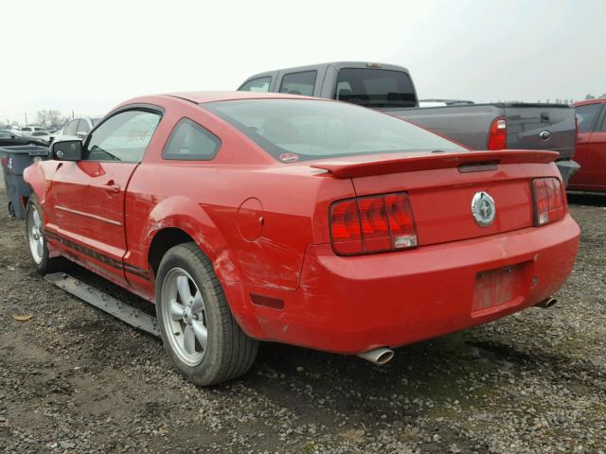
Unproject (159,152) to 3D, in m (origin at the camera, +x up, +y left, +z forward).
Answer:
(0.42, 0.81, 3.17)

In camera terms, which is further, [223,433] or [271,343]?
[271,343]

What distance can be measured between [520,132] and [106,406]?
16.3ft

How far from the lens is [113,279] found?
3.69m

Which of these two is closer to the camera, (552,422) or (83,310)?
(552,422)

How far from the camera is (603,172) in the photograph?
8.17 m

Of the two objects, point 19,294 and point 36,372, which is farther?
point 19,294

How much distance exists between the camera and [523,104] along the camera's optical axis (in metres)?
5.93

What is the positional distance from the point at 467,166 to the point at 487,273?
464 millimetres

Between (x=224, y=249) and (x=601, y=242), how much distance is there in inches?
190

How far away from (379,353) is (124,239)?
1807mm

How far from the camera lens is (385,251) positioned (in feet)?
7.14

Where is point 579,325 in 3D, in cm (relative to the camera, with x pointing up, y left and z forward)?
(-62, -173, 350)

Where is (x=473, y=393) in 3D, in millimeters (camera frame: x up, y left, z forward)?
(-798, -816, 2672)

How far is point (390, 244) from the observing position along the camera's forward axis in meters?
2.18

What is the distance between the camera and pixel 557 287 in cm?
273

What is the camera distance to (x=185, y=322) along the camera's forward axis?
2947 mm

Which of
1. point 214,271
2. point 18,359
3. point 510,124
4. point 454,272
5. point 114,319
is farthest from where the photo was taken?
point 510,124

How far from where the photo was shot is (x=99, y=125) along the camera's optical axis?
161 inches

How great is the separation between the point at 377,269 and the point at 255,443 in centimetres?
91

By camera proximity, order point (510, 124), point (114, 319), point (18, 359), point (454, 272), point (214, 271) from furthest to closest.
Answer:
1. point (510, 124)
2. point (114, 319)
3. point (18, 359)
4. point (214, 271)
5. point (454, 272)

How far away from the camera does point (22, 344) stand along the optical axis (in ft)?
11.2

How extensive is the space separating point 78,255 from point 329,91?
3884mm
